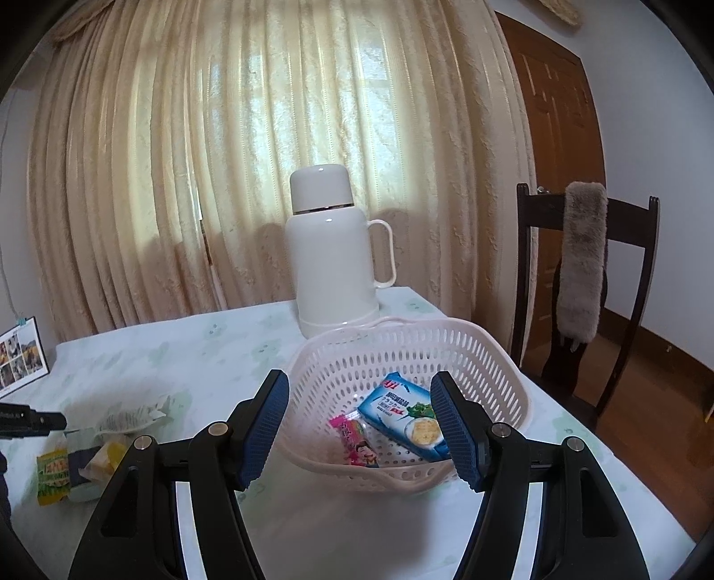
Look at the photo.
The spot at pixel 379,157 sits 87.2 cm from the camera.
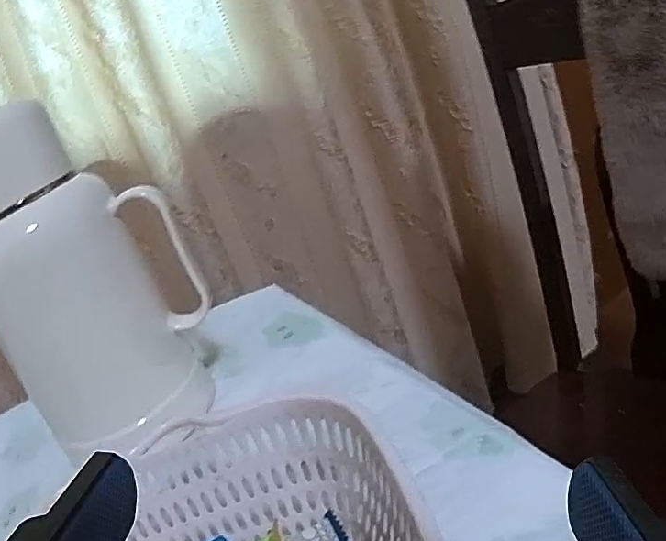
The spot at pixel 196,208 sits 86.8 cm from the camera.
